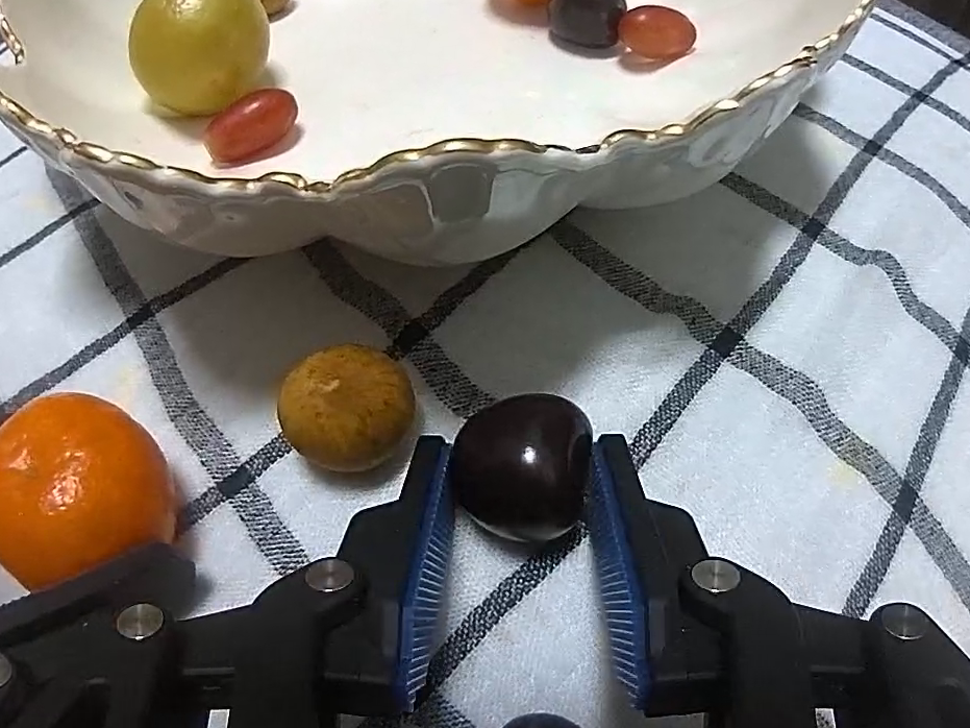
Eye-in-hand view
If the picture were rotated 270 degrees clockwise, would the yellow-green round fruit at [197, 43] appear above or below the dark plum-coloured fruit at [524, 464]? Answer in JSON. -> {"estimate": "below"}
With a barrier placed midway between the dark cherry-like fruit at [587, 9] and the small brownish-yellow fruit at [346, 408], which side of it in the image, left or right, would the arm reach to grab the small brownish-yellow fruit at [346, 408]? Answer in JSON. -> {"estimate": "left"}
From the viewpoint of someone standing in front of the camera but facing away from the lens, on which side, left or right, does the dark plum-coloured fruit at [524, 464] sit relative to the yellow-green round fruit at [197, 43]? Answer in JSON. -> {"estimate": "right"}
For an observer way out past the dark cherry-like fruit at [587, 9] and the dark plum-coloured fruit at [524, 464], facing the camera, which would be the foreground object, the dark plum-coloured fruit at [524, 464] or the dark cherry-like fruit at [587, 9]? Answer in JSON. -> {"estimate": "the dark cherry-like fruit"}
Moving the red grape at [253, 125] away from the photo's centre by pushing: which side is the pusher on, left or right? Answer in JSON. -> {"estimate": "right"}
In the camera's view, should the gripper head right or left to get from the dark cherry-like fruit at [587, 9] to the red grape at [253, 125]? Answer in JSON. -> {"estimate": "left"}
